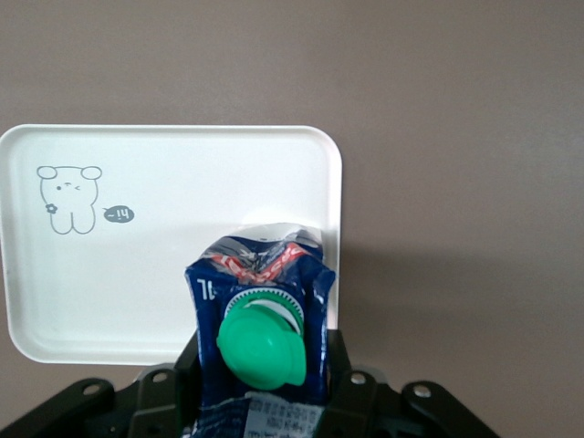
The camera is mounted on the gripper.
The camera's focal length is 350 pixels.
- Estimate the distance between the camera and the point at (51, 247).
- The point at (51, 247) appears at a camera distance of 32.9 centimeters.
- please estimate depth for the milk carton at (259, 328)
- The milk carton at (259, 328) has a depth from the camera of 12.2 centimeters.
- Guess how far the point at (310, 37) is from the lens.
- The photo places the point at (310, 37) at a depth of 30.5 centimeters.
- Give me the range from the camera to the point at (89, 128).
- Judging by eye, the point at (89, 128) is 31.6 centimeters from the camera.
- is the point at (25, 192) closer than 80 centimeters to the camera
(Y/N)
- Y
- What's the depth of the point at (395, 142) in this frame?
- Relative to the camera, the point at (395, 142) sits at a depth of 31.4 centimeters.
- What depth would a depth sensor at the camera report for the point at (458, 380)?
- The depth of the point at (458, 380) is 33.6 centimeters.
